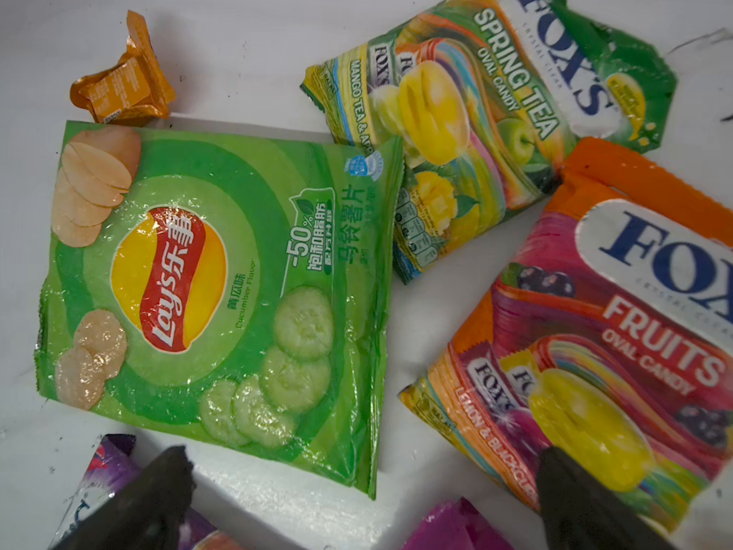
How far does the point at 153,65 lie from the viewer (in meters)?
0.223

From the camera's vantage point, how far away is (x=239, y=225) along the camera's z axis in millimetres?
207

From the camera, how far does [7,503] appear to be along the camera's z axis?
0.780ft

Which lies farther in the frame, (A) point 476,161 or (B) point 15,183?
(B) point 15,183

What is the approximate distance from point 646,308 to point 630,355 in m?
0.020

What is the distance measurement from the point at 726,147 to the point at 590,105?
0.084 meters

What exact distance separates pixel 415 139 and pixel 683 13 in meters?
0.171

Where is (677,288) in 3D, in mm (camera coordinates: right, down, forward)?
(129, 5, 152)

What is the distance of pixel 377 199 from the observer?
182 mm

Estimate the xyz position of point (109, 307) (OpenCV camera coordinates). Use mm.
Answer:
(-156, 18, 218)

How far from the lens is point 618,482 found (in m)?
0.153

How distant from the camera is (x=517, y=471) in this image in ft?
0.562

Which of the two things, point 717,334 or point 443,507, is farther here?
point 443,507

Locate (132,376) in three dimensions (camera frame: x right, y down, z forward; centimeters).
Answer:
(-14.0, 5.6, 21.7)

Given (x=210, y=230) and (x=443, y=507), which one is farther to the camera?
(x=210, y=230)

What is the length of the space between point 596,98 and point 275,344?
0.671 feet

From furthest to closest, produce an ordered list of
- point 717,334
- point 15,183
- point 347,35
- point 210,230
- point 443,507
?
point 15,183 → point 347,35 → point 210,230 → point 443,507 → point 717,334

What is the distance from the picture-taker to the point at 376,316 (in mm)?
189

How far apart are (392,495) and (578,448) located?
10.1 centimetres

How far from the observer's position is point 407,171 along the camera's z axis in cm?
19.2

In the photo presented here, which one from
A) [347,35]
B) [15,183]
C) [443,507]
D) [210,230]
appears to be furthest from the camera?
[15,183]

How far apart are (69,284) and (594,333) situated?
0.289 metres

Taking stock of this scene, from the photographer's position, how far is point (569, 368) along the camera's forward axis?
15.9 centimetres
